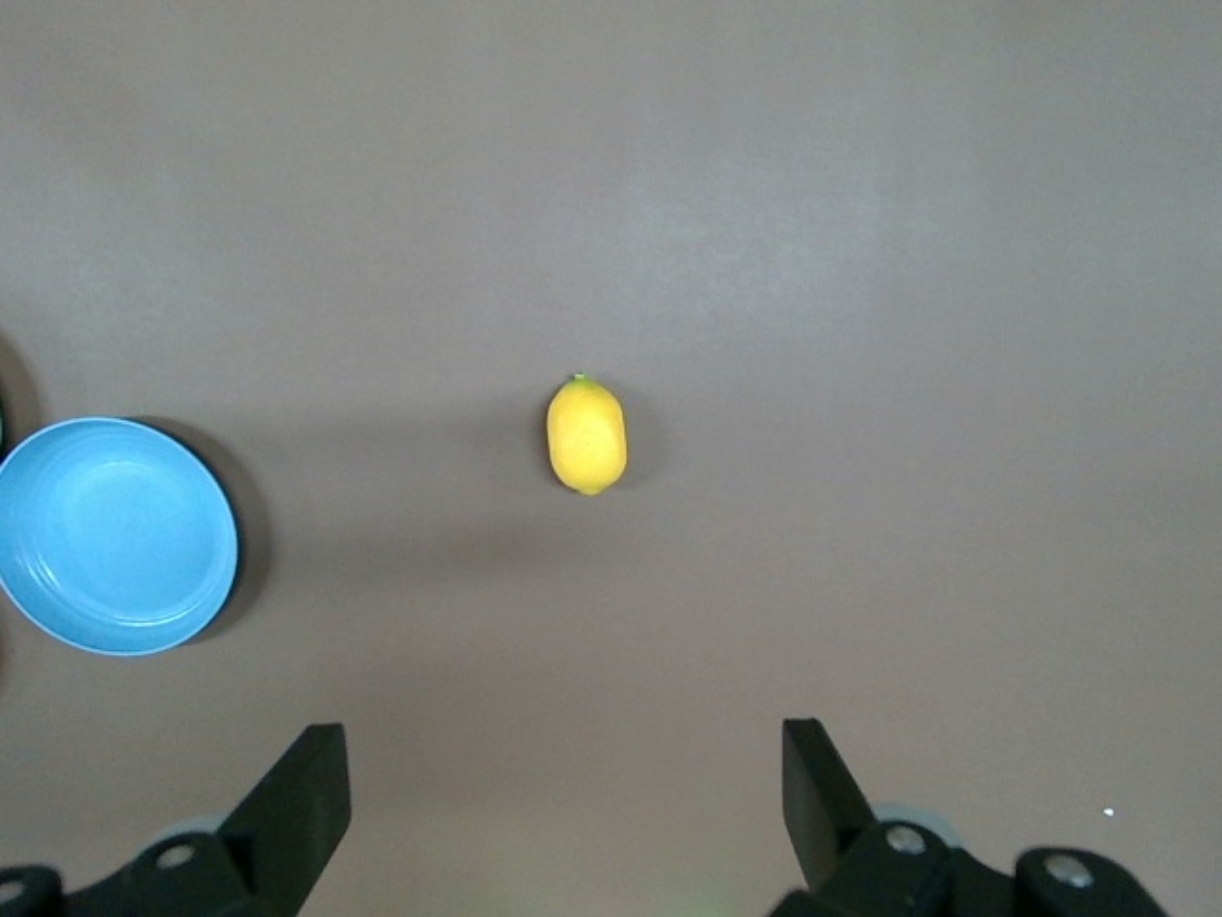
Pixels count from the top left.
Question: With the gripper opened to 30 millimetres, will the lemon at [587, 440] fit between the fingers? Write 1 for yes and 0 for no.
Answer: 0

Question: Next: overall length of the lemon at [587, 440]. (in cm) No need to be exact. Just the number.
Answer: 9

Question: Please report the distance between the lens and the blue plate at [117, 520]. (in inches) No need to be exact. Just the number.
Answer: 23

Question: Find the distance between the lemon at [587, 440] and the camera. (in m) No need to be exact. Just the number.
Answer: 0.54

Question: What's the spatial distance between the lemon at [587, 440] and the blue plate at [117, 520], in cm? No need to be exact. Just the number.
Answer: 39

